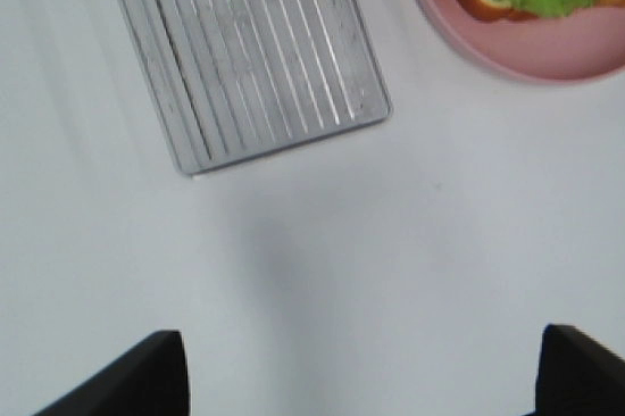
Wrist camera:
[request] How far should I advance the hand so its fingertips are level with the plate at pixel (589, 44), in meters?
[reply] Approx. 0.318 meters
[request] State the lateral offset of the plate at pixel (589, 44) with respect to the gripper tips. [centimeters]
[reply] Right: 16.7 centimeters
